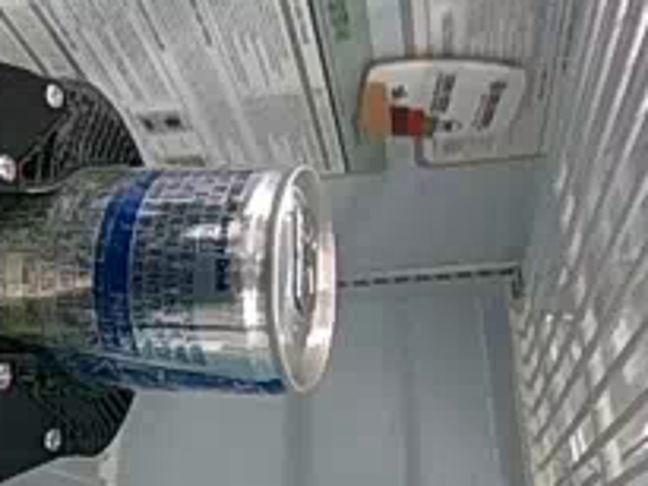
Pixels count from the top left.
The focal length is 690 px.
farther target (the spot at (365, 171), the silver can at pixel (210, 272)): the spot at (365, 171)
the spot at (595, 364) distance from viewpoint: 0.27 m
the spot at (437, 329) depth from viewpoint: 0.49 m
